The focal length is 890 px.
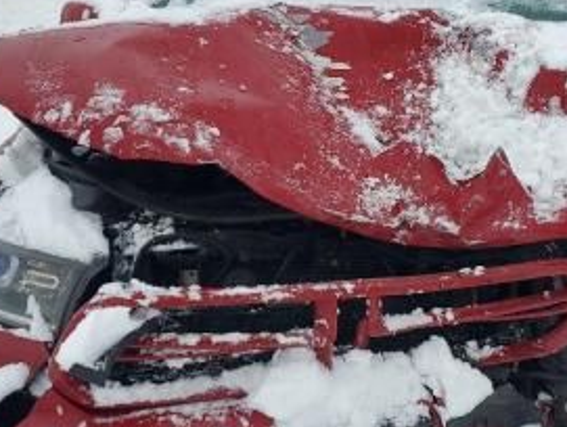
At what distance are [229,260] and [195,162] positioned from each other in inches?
11.2

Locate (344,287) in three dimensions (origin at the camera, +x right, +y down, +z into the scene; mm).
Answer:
(116, 142, 1685)

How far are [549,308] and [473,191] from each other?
0.30 meters

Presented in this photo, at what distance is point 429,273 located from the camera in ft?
5.99

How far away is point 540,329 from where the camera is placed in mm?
1907

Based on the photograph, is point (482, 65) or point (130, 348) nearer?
point (130, 348)

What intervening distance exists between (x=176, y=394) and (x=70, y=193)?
0.53 meters

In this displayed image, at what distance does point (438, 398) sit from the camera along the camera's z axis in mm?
1731

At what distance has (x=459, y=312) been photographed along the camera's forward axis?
69.9 inches

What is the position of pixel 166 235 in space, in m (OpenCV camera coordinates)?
(-0.24, 0.05, 1.88)

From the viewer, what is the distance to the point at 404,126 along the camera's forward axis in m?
1.88

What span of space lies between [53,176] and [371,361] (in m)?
0.85

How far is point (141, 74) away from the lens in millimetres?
1863

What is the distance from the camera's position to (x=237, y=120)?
179 centimetres

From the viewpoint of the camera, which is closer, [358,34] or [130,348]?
[130,348]

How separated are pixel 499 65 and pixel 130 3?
1.50 meters

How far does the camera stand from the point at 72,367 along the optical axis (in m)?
1.66

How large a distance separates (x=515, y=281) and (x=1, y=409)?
1091 millimetres

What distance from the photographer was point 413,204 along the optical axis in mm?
1741

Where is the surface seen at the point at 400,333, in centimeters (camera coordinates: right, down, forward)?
(24, 24, 179)
